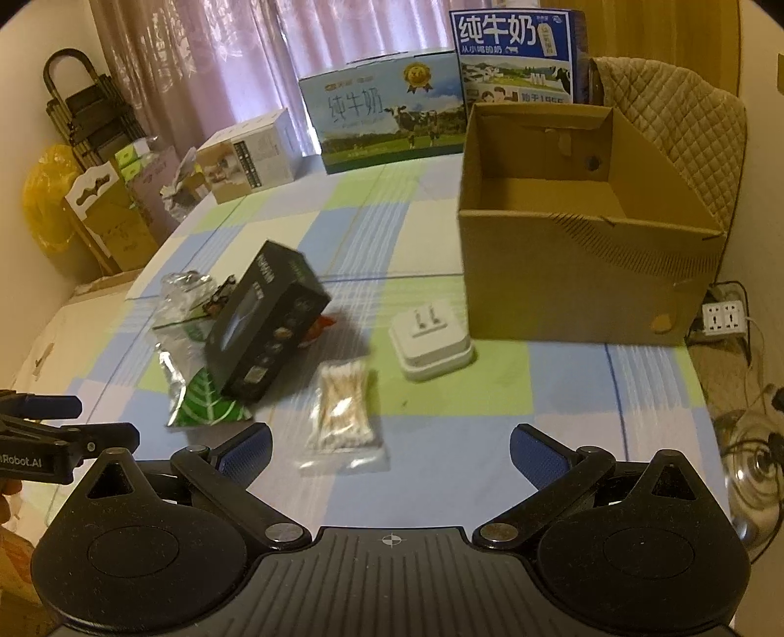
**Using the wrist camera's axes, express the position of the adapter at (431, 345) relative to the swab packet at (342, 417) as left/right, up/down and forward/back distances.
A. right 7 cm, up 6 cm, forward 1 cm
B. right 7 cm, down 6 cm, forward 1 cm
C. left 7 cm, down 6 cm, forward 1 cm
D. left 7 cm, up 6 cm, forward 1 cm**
A

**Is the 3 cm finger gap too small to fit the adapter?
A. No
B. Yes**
B

